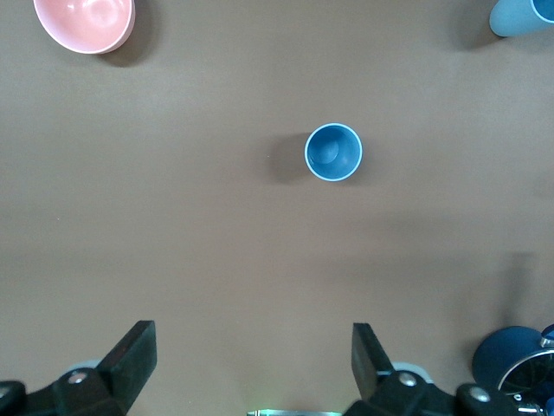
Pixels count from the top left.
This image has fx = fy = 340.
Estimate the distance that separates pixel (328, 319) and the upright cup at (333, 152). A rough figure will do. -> Just about 31 cm.
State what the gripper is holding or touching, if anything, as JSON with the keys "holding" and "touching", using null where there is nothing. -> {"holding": null, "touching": null}
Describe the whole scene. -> A plain greyish-beige surface is seen from above, with a small light blue cup near the middle, a pink bowl at the top left and another light blue item at the top right. Black gripper fingers reach in from the bottom edge, and a dark blue, round, shiny-rimmed object is partly visible at the bottom right. A thin strip of something pale green and clear-looking also shows at the bottom edge.
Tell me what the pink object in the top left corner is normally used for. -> Holding or serving food
